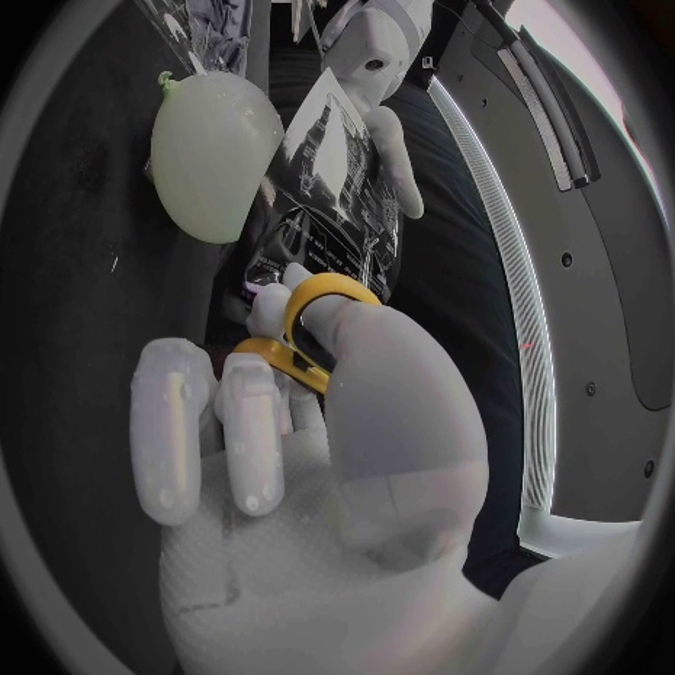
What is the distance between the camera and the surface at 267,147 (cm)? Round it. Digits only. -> 15
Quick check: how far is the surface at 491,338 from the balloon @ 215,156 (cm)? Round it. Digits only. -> 137
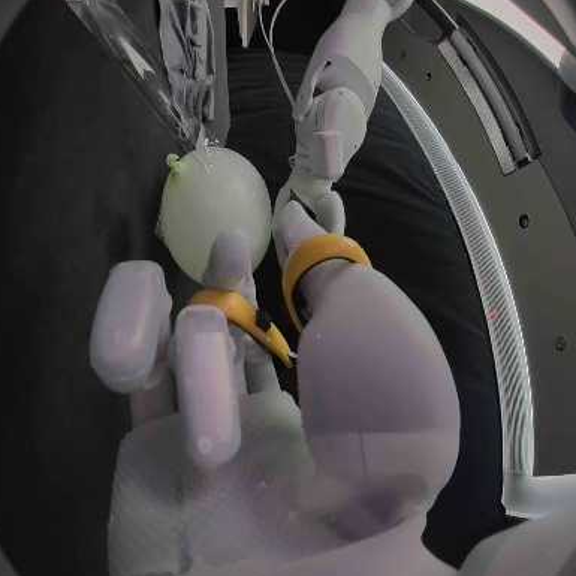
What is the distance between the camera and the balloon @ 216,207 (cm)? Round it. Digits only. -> 20
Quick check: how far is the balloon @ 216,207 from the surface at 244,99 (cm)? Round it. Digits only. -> 155
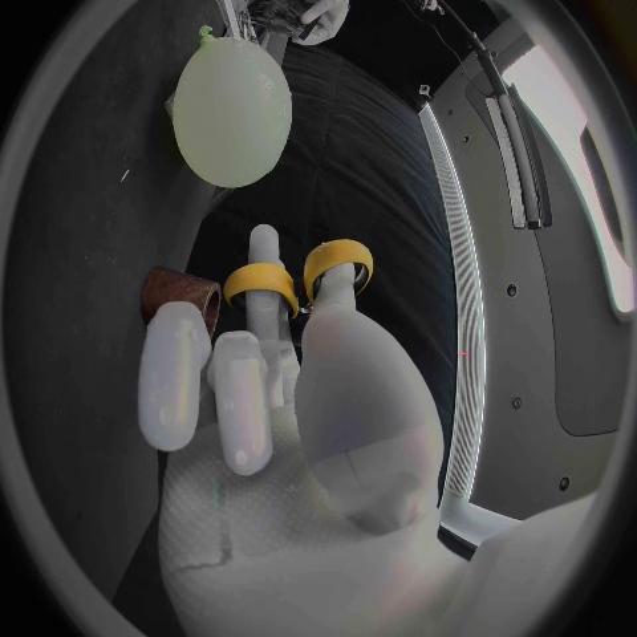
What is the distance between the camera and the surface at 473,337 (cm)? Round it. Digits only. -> 107
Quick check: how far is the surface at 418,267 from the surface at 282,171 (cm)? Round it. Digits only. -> 98
